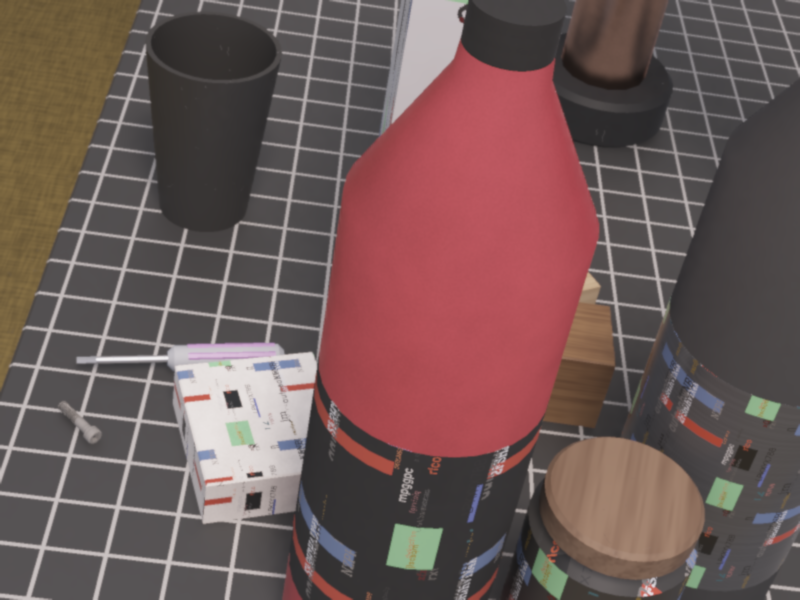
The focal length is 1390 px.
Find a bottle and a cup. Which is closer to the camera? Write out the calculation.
Bottle: at (444, 324), depth ~ 45.0 cm
Cup: at (209, 113), depth ~ 74.8 cm
Depths: 45.0 < 74.8
Closer to the camera: bottle
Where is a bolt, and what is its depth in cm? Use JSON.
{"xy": [80, 423], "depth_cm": 67.7}
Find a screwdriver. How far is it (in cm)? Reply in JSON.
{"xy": [195, 354], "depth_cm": 71.4}
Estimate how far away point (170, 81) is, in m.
0.740
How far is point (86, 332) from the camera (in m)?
0.734
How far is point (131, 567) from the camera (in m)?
0.624
